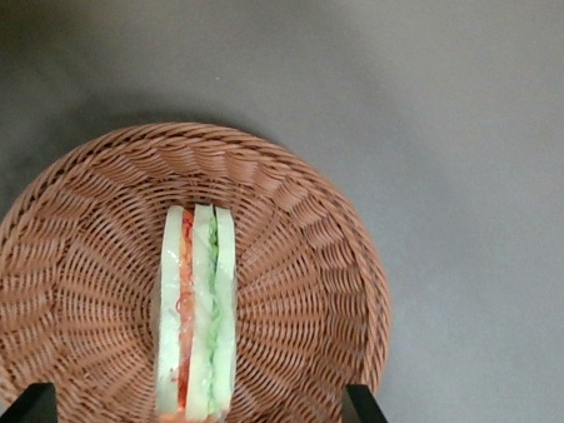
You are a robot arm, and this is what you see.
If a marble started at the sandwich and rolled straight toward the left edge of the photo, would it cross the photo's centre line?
no
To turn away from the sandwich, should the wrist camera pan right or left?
right
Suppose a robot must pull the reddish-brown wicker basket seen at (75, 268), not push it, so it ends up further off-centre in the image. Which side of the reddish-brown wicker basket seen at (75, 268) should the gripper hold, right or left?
left
